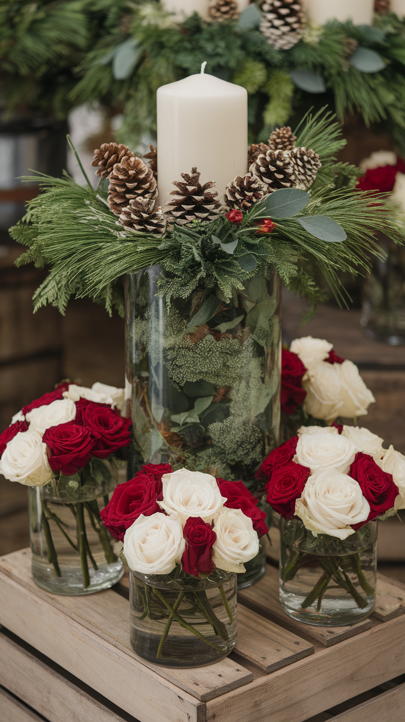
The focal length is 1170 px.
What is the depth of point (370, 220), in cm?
117.3
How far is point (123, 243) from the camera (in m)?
1.137
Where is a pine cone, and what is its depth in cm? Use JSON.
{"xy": [193, 200], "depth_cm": 113.1}
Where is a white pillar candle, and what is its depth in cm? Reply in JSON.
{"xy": [201, 131], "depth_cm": 114.9}
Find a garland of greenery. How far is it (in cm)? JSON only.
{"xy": [206, 247], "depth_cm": 112.1}
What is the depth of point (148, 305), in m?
1.177
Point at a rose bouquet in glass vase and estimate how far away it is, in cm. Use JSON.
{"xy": [332, 518], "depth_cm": 111.1}
